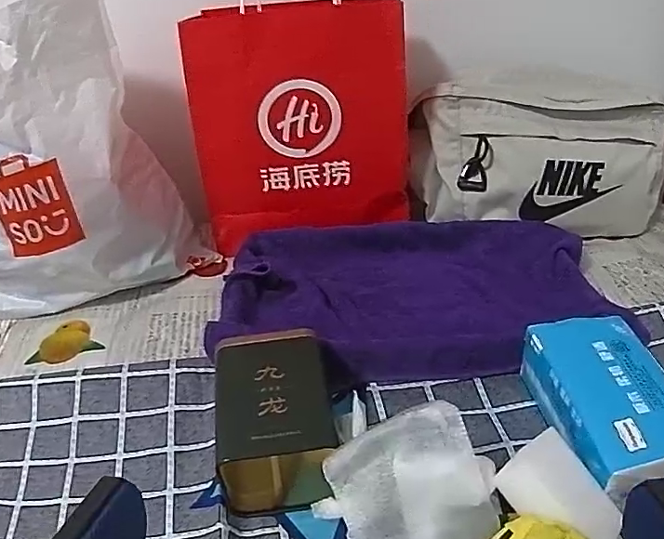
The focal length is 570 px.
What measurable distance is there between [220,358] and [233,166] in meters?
0.26

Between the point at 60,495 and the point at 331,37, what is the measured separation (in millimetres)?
474

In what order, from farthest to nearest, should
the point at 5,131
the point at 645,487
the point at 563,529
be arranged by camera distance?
the point at 5,131, the point at 563,529, the point at 645,487

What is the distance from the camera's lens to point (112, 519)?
9.3 centimetres

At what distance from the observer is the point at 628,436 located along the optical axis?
315 millimetres

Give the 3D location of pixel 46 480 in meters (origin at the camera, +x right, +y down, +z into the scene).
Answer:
(-0.225, 0.157, 0.382)

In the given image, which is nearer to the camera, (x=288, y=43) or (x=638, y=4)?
(x=288, y=43)

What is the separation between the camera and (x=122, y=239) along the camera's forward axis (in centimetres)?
54.5

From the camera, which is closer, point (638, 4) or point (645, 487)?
point (645, 487)

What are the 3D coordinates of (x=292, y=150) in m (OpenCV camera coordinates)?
(-0.043, -0.126, 0.594)

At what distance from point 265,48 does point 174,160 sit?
23.9 centimetres

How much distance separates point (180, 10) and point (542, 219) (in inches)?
19.56

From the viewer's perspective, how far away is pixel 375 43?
0.54 metres

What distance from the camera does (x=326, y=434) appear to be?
339 millimetres

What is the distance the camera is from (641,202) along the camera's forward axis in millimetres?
642

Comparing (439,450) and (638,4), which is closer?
(439,450)

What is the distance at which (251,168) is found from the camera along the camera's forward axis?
1.982 feet

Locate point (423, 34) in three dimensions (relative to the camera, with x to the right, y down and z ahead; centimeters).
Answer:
(11.1, -30.3, 68.4)

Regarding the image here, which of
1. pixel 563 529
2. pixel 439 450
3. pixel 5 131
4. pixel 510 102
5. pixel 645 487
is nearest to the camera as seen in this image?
pixel 645 487

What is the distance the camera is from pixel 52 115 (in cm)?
46.4

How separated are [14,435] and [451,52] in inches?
26.00

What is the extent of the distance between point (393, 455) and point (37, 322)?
0.44 metres

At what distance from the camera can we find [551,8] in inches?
26.84
